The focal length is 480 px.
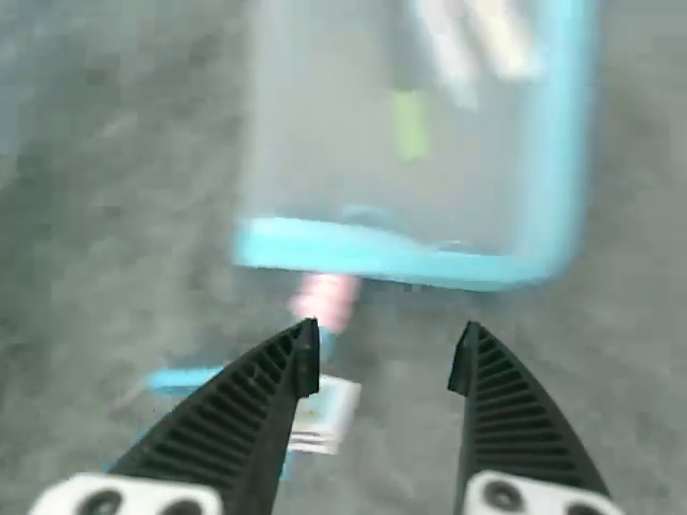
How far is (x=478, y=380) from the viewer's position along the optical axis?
107mm

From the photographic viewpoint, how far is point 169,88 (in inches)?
7.65

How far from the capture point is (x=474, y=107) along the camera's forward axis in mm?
204

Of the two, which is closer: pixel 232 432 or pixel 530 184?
pixel 232 432

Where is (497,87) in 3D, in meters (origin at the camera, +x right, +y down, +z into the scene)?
(0.061, -0.072, 0.205)

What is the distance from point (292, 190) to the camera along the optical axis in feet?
0.654

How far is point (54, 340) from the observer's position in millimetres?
195

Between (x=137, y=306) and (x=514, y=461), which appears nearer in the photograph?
(x=514, y=461)

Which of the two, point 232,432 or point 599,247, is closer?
point 232,432

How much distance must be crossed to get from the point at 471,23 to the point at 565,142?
0.064 meters

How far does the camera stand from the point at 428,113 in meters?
0.203

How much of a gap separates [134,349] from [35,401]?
0.045 metres

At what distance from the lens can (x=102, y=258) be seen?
195 millimetres

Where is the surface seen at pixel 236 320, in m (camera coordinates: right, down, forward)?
(-0.048, 0.026, 0.199)

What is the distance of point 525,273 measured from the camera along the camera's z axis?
203 millimetres

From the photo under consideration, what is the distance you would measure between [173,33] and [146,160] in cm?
5.2

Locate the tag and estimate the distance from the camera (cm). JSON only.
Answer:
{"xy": [323, 412], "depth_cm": 20.1}

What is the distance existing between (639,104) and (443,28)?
0.298ft
